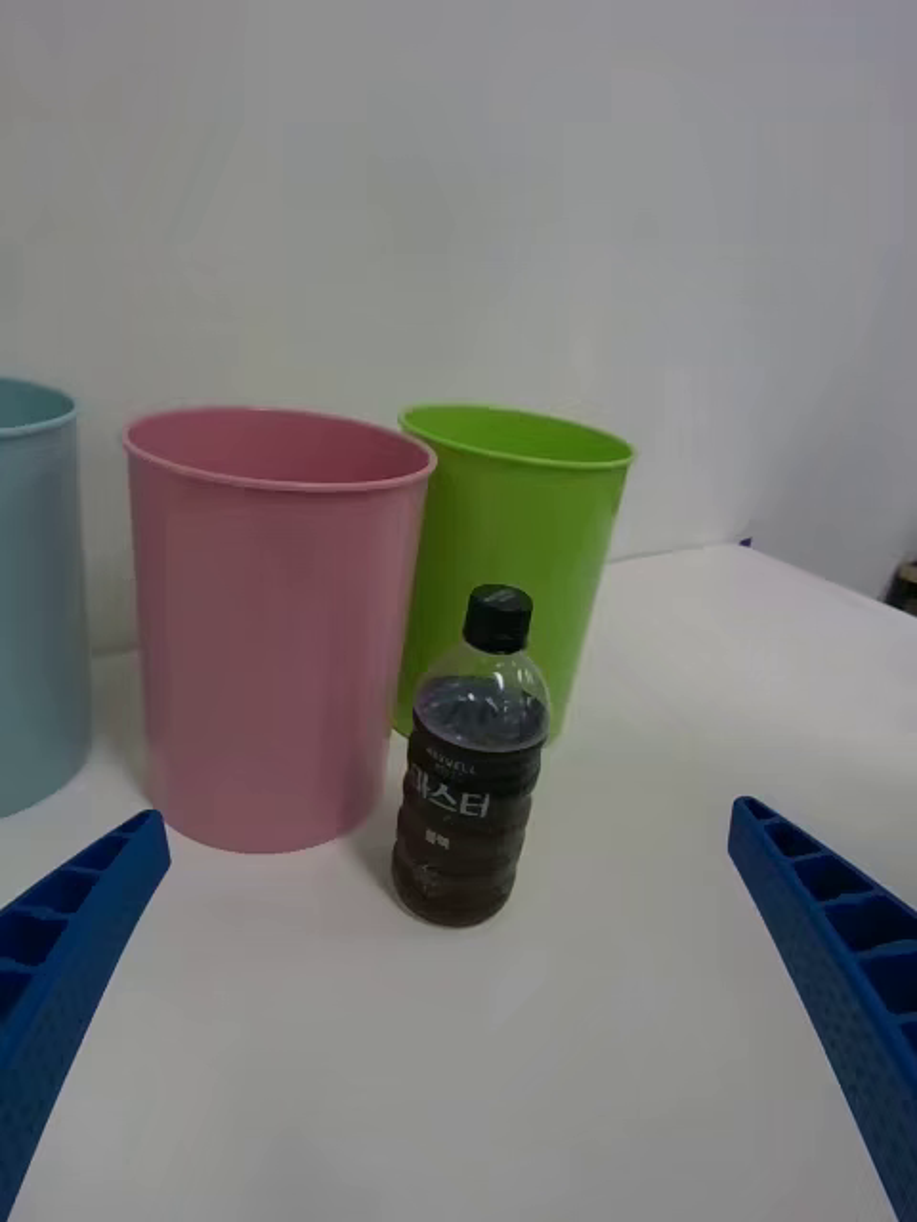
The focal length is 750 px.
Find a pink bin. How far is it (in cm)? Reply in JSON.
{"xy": [272, 623], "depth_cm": 36.4}
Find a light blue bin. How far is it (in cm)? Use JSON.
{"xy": [33, 592], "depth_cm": 39.0}
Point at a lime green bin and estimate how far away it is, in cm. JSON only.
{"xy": [512, 558], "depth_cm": 47.2}
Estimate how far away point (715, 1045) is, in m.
0.350
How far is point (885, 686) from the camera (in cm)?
74.1
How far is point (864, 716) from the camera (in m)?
0.676
